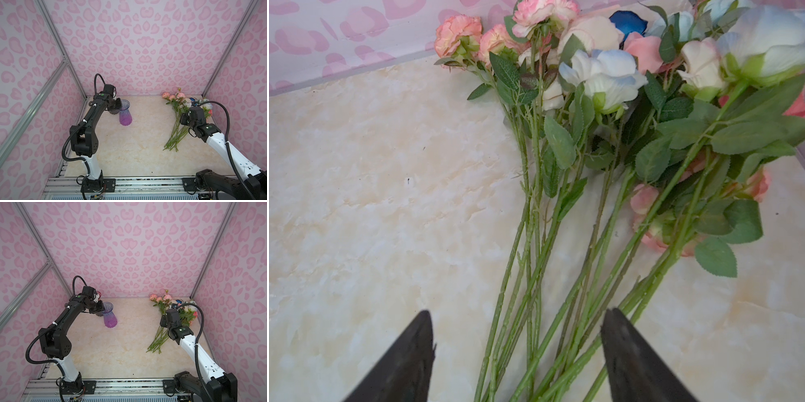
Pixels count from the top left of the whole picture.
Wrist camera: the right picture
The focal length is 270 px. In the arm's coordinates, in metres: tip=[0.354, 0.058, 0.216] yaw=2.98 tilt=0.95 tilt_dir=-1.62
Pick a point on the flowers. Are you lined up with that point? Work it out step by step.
Flowers: at (601, 76)
Going straight down, the gripper lands at: (545, 322)
Gap right in the picture ≈ 0.069 m
Gap up in the picture ≈ 0.188 m
Picture right, in the arm's axes = (cos(yaw), sin(yaw)) = (cos(2.98), sin(2.98)) = (-0.987, 0.161)
Picture up, in the arm's axes = (-sin(yaw), cos(yaw)) = (-0.161, -0.987)
Move = gap right × picture right + gap up × picture up = 0.069 × (-0.987, 0.161) + 0.188 × (-0.161, -0.987) = (-0.098, -0.174) m
New position = tip + move = (0.354, 0.058) + (-0.098, -0.174) = (0.256, -0.116) m
Distance to move = √((-0.098)² + (-0.174)²) = 0.200 m
Lined up (within 0.02 m)? 0.200 ≥ 0.02, so no
